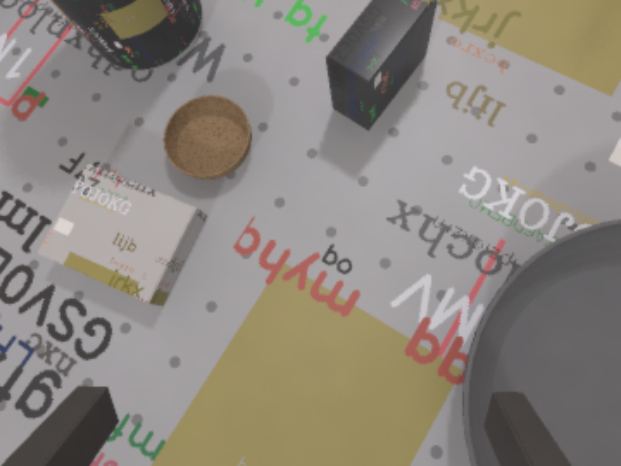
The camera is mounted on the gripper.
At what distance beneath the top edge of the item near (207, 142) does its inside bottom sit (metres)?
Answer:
0.009 meters
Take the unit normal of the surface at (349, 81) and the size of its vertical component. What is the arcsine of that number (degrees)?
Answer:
1 deg
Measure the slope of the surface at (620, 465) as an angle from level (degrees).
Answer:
0 deg
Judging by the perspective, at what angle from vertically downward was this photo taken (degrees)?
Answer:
18 deg
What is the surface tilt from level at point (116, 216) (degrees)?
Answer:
0 deg
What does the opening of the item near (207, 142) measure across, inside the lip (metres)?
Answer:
0.049 meters
